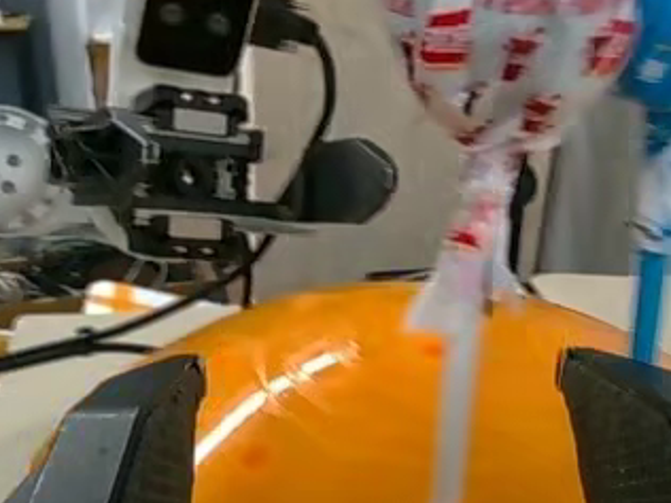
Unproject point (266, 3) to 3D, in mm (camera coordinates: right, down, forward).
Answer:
(-26, -93, 323)

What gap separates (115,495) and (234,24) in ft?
0.880

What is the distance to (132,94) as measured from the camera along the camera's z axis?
324 mm

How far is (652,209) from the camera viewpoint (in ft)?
0.342

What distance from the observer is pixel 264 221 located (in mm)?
319

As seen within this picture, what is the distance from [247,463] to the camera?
0.147m

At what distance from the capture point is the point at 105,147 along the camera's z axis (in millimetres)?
301

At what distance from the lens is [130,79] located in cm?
32.1

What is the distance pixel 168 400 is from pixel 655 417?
0.155ft

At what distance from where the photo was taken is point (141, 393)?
8.3cm

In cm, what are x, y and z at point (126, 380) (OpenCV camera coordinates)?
(-2.2, 1.4, 8.8)

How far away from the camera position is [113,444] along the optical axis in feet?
0.241

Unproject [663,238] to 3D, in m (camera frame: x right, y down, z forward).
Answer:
(0.040, -0.001, 0.102)

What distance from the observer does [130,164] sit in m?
0.300
